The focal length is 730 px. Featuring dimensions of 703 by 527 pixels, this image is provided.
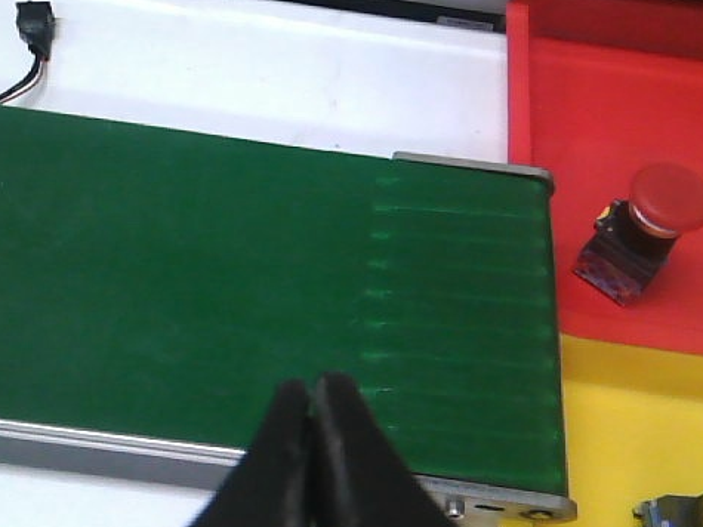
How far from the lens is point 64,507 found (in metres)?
0.32

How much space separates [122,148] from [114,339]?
0.312ft

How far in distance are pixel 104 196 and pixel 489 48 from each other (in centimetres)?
29.0

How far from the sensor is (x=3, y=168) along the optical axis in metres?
0.32

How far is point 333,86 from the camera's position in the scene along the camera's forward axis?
0.46 m

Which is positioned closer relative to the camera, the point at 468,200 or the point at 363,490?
the point at 363,490

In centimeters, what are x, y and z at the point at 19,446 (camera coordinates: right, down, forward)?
(-13.1, 7.2, 28.6)

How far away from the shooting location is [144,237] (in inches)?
12.32

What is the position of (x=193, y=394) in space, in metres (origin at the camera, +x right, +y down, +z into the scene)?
(-0.061, 0.051, 0.282)

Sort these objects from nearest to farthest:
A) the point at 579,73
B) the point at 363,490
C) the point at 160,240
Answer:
the point at 363,490
the point at 160,240
the point at 579,73

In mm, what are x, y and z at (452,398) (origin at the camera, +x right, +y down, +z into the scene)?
(40, 54, 295)

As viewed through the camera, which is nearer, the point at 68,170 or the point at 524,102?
the point at 68,170

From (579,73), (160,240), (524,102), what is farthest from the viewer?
(579,73)

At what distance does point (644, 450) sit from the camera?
0.36m

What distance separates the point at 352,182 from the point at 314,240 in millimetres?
36

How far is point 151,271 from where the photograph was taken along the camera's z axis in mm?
306

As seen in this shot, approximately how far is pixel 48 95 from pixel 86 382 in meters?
0.22

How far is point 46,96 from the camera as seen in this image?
428 millimetres

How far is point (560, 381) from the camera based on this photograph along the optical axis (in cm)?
30.6

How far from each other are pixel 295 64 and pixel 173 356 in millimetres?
244

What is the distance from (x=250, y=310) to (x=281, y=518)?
0.23 metres

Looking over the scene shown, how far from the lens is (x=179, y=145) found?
1.107 ft

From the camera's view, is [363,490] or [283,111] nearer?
[363,490]
